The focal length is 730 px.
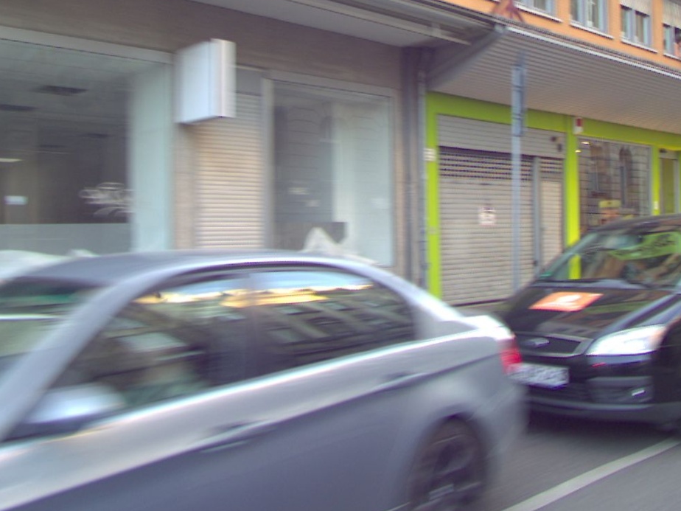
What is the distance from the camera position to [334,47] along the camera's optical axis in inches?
388

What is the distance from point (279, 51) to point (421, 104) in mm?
2646

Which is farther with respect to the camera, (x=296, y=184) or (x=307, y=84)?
(x=296, y=184)

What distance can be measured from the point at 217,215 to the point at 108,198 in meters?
1.41

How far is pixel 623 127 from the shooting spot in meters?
15.4

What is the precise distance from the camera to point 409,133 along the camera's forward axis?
1078 centimetres

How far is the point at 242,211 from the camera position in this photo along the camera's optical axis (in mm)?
8898

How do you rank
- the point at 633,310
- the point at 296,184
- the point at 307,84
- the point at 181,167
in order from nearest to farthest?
the point at 633,310
the point at 181,167
the point at 307,84
the point at 296,184

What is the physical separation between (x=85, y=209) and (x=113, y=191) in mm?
10952

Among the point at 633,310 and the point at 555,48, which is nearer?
the point at 633,310

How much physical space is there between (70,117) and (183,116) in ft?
17.3

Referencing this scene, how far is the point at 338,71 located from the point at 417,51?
1.74 metres

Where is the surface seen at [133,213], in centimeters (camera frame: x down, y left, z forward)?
(-49, 255, 885)

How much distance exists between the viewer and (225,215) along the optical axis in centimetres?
875

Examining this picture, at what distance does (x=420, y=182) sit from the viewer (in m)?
11.1

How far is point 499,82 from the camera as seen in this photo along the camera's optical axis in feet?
37.5

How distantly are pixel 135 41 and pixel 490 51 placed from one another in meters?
5.10

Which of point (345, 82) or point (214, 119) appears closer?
point (214, 119)

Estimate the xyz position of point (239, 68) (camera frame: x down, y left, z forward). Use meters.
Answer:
(-2.20, 1.25, 8.79)

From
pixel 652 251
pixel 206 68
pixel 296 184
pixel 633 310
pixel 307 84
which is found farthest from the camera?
pixel 296 184

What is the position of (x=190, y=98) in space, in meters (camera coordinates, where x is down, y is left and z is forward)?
(-1.68, 1.68, 7.97)

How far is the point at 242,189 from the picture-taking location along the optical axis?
8904mm

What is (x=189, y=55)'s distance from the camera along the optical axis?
7.97 meters
